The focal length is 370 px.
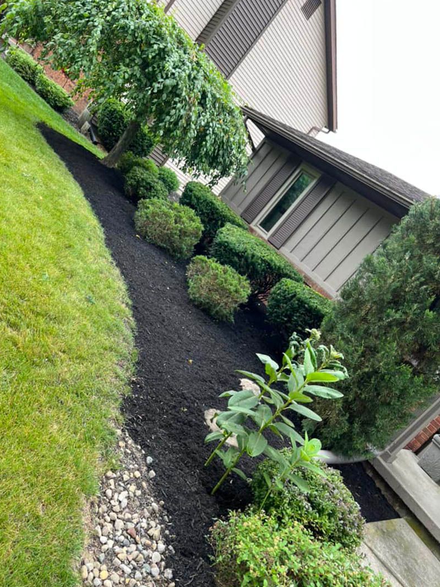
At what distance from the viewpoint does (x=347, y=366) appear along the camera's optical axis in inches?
157

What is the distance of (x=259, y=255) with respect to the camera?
20.4 feet

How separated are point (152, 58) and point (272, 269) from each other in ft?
13.1

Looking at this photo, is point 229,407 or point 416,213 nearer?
point 229,407

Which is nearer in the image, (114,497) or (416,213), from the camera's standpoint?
(114,497)

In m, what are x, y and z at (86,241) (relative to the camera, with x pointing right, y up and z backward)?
(-1.60, 0.62, -4.42)

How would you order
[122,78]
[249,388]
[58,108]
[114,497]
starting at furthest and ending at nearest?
[58,108] → [122,78] → [249,388] → [114,497]

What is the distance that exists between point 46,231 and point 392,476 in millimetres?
5059

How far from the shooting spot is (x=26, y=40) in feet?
22.3

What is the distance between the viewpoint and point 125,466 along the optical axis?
2356 millimetres

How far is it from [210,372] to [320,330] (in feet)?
5.02

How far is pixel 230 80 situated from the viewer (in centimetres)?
1319

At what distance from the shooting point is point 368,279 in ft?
14.0

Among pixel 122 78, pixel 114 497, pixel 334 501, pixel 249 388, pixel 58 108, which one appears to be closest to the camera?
pixel 114 497

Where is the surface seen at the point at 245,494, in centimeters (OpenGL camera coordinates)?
(19, -148, -274)

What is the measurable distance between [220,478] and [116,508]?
2.88 ft

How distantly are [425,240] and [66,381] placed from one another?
3.77 meters

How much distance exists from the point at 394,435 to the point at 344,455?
3.26 ft

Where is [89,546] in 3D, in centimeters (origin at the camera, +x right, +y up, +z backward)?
(-65, -127, -186)

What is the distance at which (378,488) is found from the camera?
4569 mm

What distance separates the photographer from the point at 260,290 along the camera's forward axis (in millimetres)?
6552

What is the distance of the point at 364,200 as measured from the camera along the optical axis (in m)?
8.74

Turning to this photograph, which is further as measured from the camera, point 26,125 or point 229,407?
point 26,125
